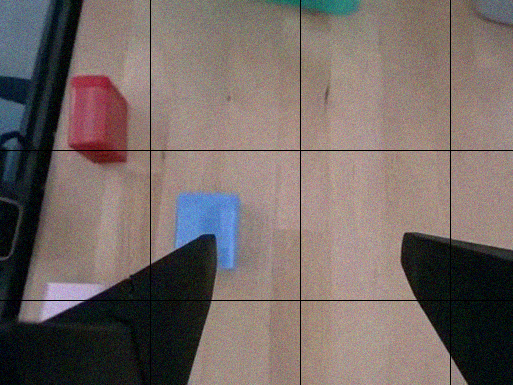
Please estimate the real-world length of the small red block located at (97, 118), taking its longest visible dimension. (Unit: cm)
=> 6.7 cm.
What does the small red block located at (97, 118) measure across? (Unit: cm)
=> 4.7 cm.
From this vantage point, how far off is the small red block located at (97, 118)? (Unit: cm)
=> 25.2 cm.
